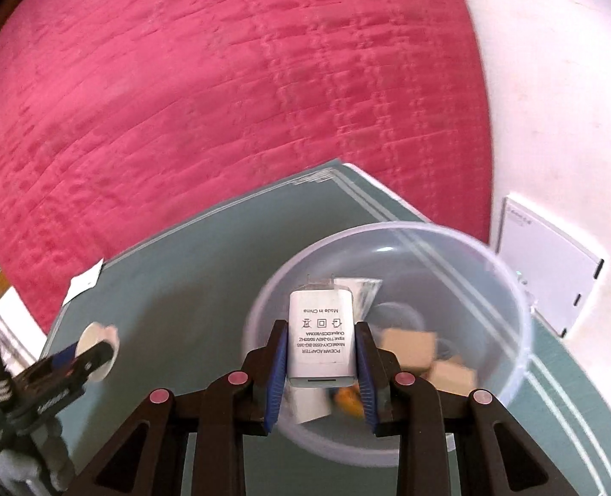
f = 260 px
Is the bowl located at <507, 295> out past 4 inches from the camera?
Yes.

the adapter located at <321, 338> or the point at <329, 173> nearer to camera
The nearer one is the adapter located at <321, 338>.

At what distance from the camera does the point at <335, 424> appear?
Roughly 150 millimetres from the viewpoint.

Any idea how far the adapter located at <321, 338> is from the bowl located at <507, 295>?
It's about 163 millimetres.

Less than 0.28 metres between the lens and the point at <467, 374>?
Yes.

